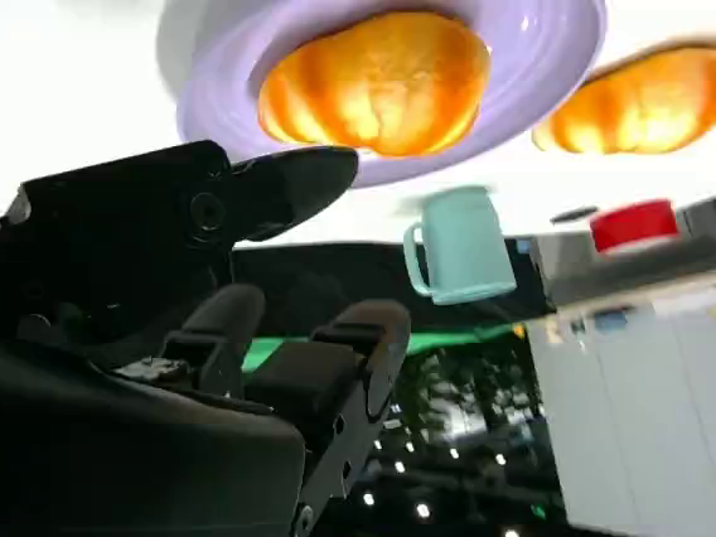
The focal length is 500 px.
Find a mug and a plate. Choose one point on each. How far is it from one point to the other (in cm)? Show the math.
Mug: at (458, 245), depth ≈ 44.9 cm
Plate: at (538, 39), depth ≈ 22.5 cm
Gap across the image ≈ 7.2 cm
Depth gap = 44.9 - 22.5 = 22.4 cm
Total distance = sqrt(gap across the image^2 + depth gap^2) = sqrt(7.2^2 + 22.4^2) = 23.5 cm
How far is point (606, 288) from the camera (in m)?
1.902
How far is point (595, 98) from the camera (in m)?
0.281
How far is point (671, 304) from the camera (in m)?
1.849
